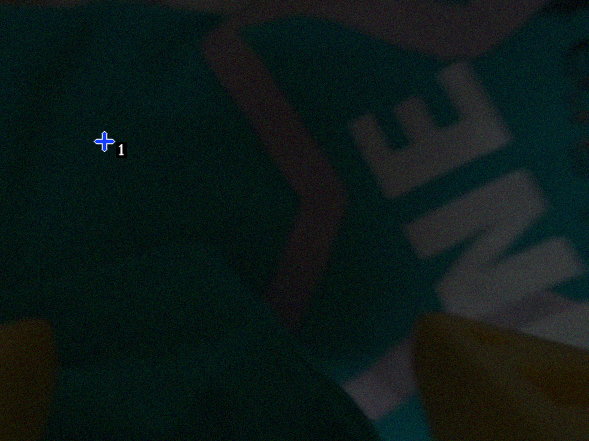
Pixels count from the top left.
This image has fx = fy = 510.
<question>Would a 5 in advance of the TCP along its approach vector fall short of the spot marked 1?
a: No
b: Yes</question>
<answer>a</answer>
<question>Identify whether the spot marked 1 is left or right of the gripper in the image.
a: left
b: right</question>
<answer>a</answer>
